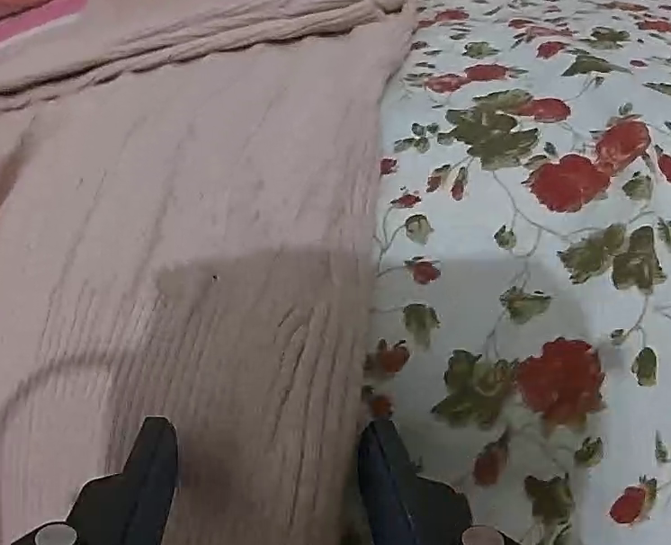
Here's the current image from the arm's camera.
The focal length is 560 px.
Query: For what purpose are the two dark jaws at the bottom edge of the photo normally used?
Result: Gripping and holding objects
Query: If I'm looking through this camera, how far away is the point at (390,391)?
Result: Approximately 12.5 cm.
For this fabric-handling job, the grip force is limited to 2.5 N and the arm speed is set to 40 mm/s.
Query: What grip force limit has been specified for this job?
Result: The grip force limit is 2.5 N.
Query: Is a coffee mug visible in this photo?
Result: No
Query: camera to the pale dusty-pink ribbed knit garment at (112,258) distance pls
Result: Approximately 14.8 cm.
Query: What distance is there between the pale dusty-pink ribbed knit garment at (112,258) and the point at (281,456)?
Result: Approximately 7.6 cm.
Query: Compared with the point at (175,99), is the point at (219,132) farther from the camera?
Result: No.
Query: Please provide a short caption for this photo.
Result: Gripper above ribbed pink fabric on floral cloth
